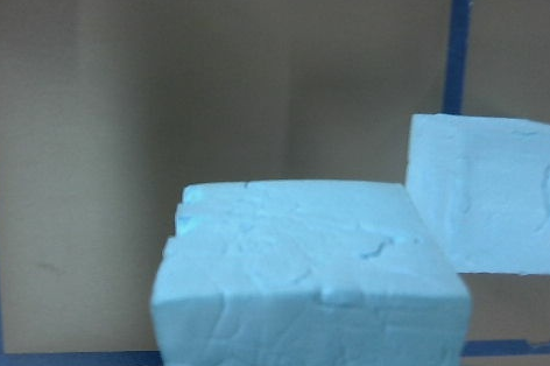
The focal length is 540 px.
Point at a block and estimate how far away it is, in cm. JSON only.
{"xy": [498, 184], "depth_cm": 22.2}
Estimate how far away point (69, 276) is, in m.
0.286
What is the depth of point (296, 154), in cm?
27.8
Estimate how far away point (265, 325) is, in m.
0.105
